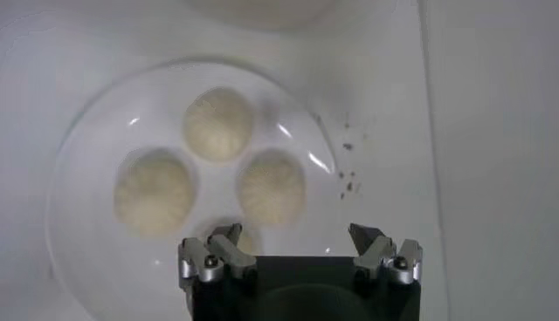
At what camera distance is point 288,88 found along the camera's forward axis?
39.2 centimetres

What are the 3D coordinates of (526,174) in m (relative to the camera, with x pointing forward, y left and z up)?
(0.332, -0.282, -0.012)

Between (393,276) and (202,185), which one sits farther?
(202,185)

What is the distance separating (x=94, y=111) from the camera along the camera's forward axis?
298 mm

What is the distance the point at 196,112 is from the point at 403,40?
0.347 meters

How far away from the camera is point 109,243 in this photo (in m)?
0.303

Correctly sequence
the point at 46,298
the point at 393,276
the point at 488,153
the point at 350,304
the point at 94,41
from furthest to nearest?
the point at 488,153 > the point at 94,41 > the point at 46,298 > the point at 393,276 > the point at 350,304

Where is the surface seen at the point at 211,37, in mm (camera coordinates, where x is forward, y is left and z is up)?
(371, 91, 162)

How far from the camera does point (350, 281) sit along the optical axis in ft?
0.479

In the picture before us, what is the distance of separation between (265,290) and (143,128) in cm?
25.9

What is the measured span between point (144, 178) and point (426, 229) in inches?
15.71

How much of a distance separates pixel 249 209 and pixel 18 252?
0.768ft

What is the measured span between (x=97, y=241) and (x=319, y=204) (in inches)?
9.94

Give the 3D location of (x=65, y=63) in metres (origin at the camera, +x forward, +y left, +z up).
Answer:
(0.320, 0.242, 0.112)

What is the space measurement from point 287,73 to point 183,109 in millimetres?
147

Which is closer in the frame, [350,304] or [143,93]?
[350,304]

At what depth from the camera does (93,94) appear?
1.062 feet

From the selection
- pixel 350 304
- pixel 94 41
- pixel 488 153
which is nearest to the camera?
pixel 350 304

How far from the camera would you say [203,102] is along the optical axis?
13.59 inches

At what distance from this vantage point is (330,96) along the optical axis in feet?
1.348

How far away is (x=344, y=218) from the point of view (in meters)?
0.385

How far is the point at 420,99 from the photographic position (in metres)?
0.460

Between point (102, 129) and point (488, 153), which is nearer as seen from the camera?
point (102, 129)
